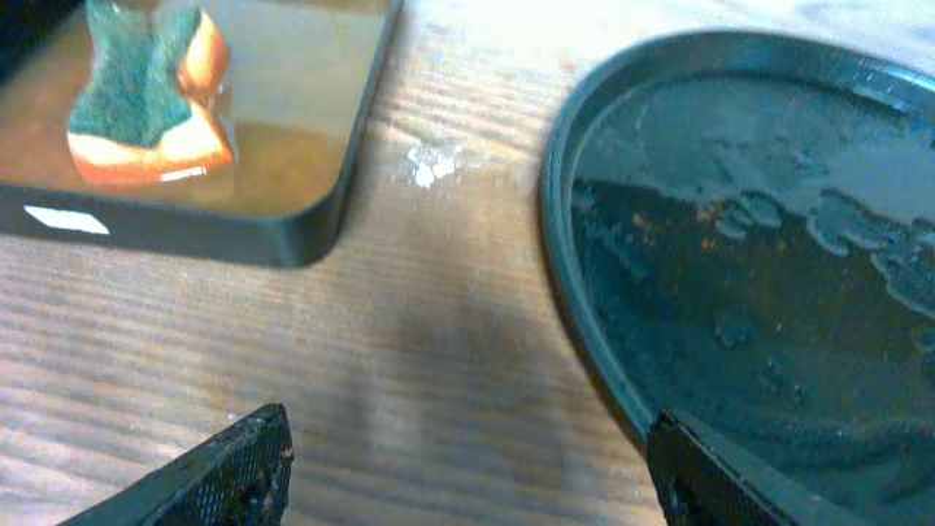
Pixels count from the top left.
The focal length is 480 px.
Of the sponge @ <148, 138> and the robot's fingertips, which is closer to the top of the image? the sponge @ <148, 138>
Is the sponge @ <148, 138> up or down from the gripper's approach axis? up
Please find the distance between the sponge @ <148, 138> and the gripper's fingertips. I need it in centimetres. 18.5 centimeters
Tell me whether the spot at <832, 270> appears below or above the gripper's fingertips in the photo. above
